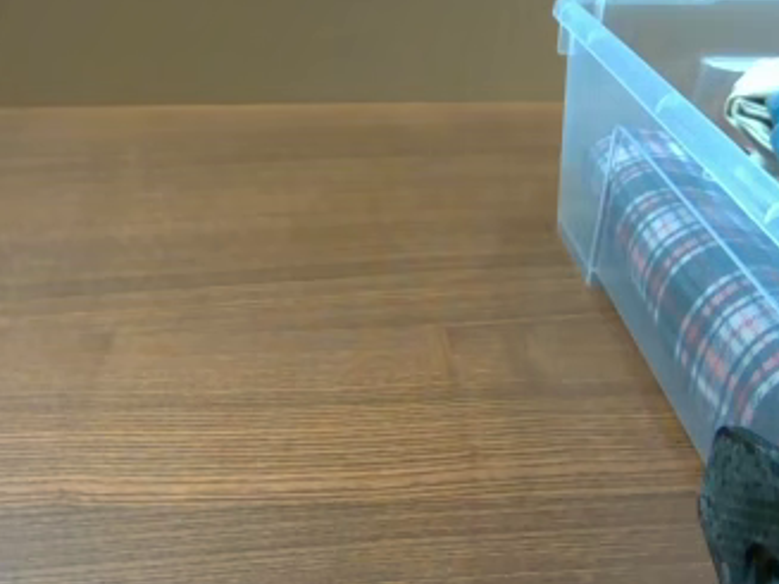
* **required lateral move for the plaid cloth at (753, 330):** right
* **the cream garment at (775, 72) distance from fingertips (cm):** 32.4
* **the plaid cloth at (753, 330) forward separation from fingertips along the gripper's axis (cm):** 14.7
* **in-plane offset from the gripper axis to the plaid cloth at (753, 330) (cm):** right 14.5, then down 8.7
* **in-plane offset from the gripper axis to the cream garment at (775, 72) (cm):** right 19.4, then down 2.9
